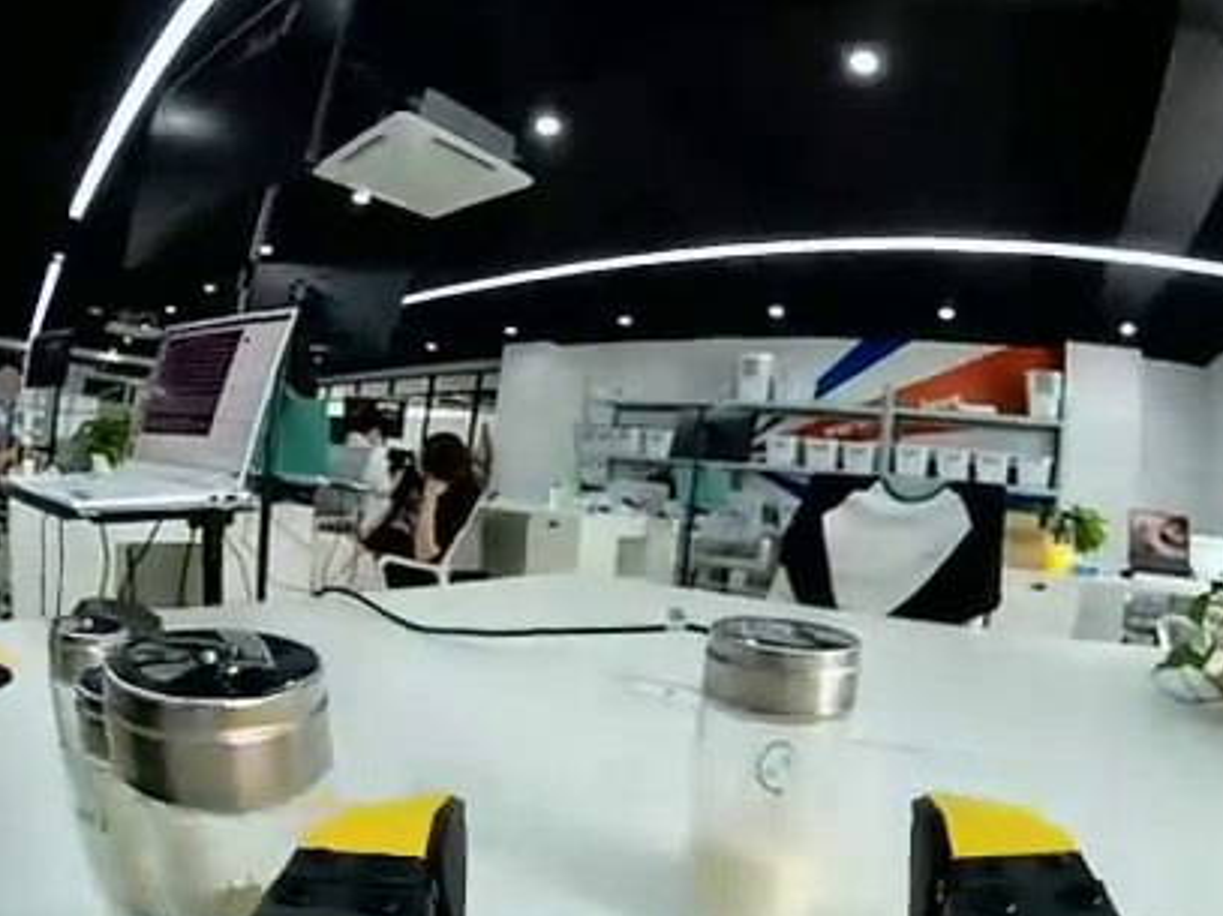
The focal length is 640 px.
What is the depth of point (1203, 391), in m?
3.695
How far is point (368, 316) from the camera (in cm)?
177.1
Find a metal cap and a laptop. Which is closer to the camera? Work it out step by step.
Metal cap: at (770, 668), depth ≈ 19.4 cm
Laptop: at (217, 367), depth ≈ 66.8 cm
Comparison: 19.4 < 66.8
Answer: metal cap
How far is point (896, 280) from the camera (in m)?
4.637
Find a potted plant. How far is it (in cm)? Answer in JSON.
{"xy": [1077, 533], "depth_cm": 258.0}
